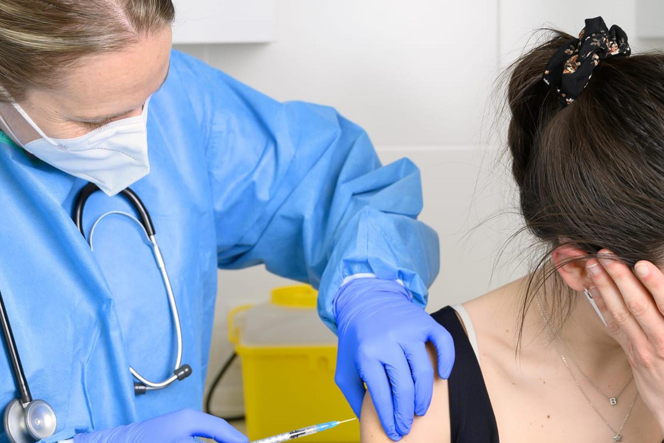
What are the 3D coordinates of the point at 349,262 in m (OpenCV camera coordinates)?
(0.02, 0.05, 1.22)

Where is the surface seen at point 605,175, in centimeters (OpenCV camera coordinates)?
(27, -4, 104)

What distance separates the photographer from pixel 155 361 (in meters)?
1.16

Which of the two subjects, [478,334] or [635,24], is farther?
[635,24]

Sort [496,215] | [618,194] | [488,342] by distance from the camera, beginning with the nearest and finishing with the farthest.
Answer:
[618,194], [488,342], [496,215]

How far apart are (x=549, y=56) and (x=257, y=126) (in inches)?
15.5

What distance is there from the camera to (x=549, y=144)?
43.1 inches

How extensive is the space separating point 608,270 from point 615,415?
0.83 feet

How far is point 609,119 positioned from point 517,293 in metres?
0.28

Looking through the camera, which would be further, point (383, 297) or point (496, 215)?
point (496, 215)

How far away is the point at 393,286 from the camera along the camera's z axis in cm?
120

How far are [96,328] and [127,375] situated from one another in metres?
0.06

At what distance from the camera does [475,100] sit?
2.05 meters

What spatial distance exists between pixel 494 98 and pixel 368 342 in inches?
40.0

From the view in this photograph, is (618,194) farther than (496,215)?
No

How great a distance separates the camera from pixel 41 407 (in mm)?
1029

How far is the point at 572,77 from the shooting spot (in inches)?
42.8

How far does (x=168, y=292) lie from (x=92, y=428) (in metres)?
0.17

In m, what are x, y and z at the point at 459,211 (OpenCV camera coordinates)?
(0.25, -0.02, 2.07)

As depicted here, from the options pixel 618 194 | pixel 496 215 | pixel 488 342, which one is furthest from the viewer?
pixel 496 215

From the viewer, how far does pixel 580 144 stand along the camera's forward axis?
1.06 metres

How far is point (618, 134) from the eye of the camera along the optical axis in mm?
1040

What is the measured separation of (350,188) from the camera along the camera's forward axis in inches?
51.7
